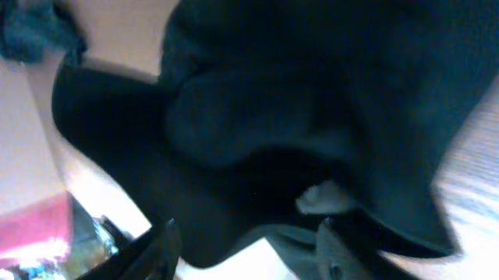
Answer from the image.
* **sideways offset of the garment at [314, 92] from fingertips:** 4.0 cm to the right.
* **the garment at [314, 92] ahead of fingertips along the approach axis:** 7.9 cm.
* **hand-cam up/down offset from the gripper's centerline to the garment at [314, 92]:** 3.3 cm up.
